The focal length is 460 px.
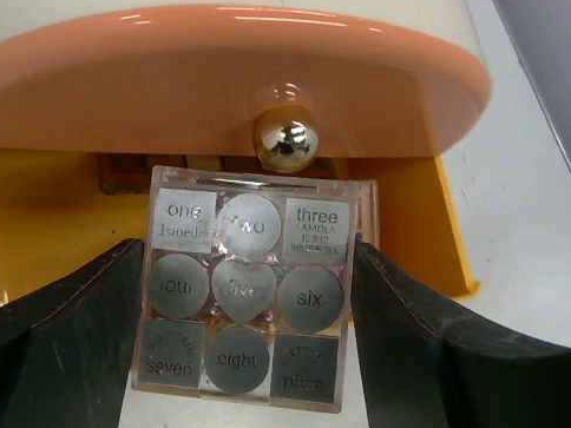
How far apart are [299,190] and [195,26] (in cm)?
5.5

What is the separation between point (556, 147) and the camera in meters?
0.58

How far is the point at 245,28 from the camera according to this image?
0.12m

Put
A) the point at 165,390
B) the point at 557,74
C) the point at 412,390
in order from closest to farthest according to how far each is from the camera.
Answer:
the point at 412,390
the point at 165,390
the point at 557,74

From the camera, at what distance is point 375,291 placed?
0.368ft

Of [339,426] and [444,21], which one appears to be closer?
[444,21]

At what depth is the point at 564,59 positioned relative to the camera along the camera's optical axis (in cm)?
61.0

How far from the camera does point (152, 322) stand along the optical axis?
0.451 ft

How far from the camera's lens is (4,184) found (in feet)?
0.69

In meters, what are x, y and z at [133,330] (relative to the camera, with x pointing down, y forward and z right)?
(0.033, 0.131, -0.043)

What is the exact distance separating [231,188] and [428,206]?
0.468ft

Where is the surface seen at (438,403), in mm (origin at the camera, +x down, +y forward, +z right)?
(29, 72, 23)

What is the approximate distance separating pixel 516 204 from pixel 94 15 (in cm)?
51.0

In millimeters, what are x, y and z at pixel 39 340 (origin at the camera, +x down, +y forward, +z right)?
(22, 77, -42)

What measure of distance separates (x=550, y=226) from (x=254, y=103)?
50.0 cm

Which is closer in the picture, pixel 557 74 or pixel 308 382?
pixel 308 382

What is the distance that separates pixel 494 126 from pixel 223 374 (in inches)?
19.62

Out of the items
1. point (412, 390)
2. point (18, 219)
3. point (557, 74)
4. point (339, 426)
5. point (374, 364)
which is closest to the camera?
point (412, 390)

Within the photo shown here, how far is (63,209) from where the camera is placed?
0.718 feet

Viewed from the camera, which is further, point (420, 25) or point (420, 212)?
point (420, 212)

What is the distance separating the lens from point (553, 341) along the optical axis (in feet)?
1.62

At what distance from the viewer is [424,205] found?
0.25 m

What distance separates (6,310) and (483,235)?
475 millimetres
